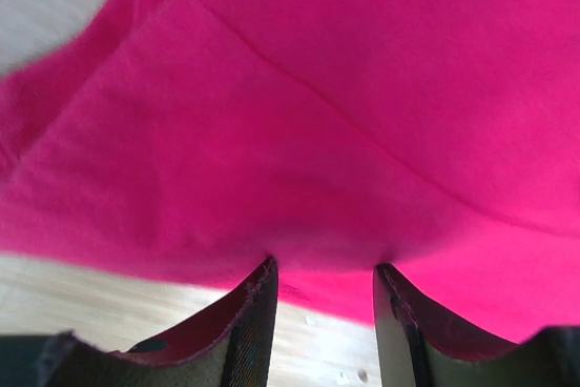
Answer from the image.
**Question:** If you ran np.flipud on the photo, which side would the red cloth at [458, 124] appear on, right or left?
(1) right (2) left
**Answer:** (1)

**Question:** Turning the photo upside down by flipping it top to bottom, on which side would the red cloth at [458, 124] appear, left or right?
(1) right (2) left
**Answer:** (1)

